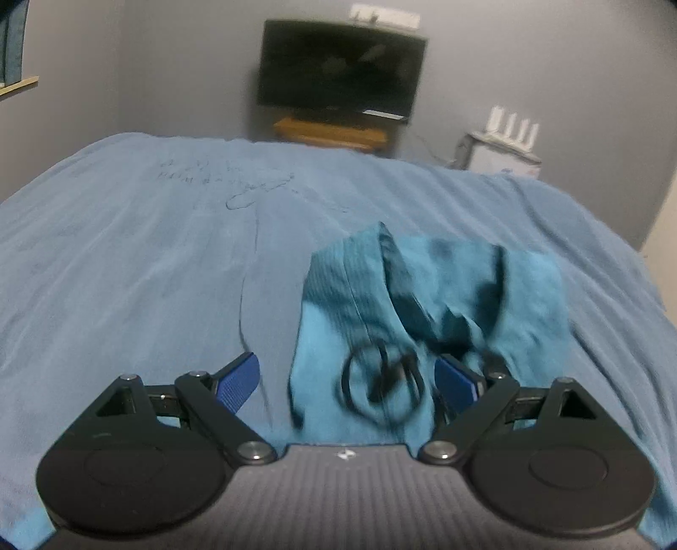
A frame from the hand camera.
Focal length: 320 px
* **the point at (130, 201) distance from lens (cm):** 47.9
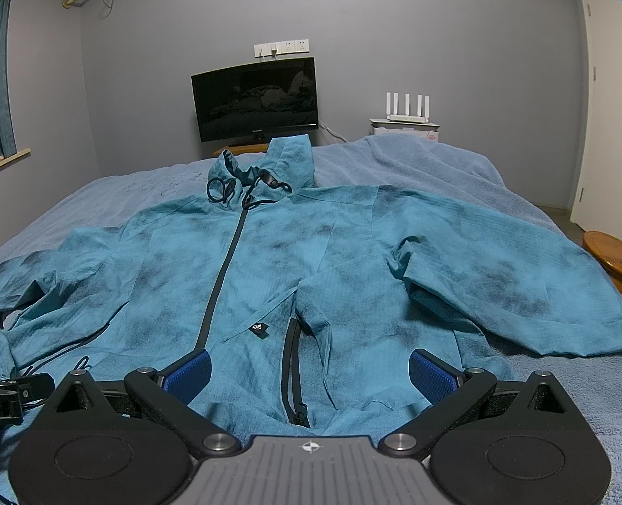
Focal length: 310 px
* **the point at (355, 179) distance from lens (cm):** 74.7
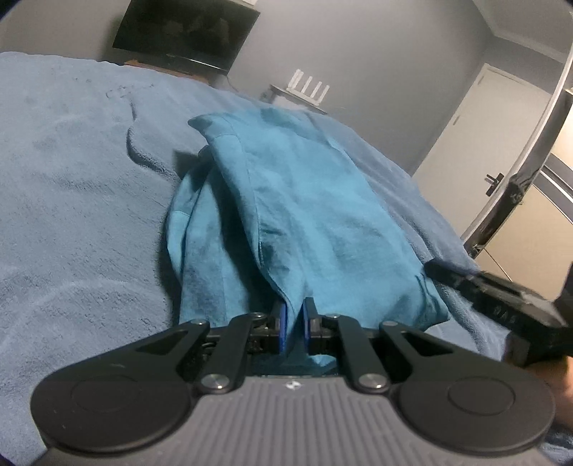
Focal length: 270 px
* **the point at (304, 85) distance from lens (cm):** 179.7
